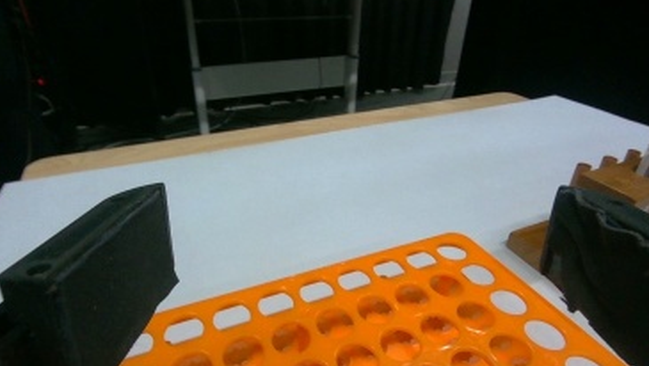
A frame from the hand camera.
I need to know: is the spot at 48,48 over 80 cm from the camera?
Yep.
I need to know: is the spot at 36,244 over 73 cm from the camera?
Nope.
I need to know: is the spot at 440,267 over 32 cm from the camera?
Nope.
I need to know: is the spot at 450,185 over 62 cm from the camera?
Nope.
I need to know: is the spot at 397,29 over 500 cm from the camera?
Nope.
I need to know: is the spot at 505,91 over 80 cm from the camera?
Yep.
